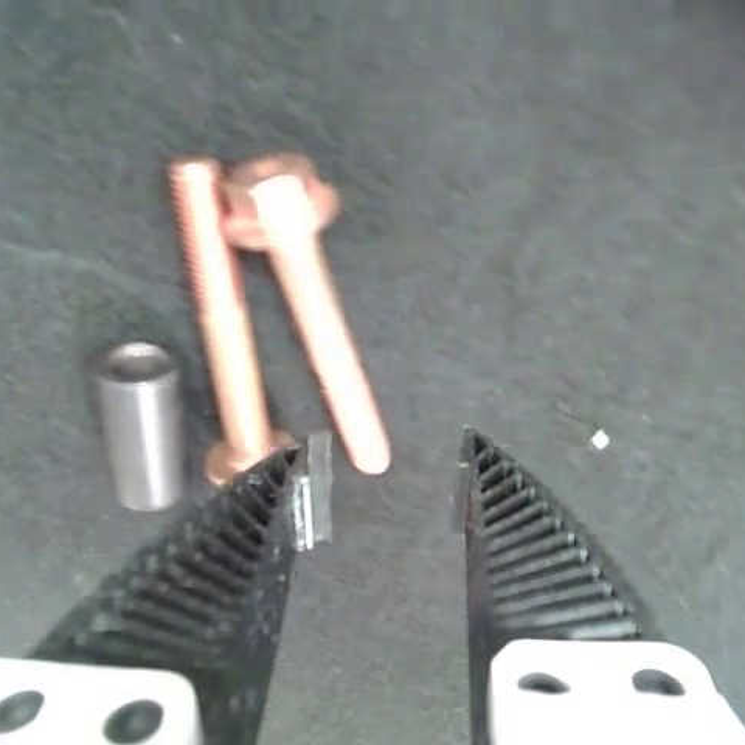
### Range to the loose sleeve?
15 cm.

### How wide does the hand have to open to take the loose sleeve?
2 cm.

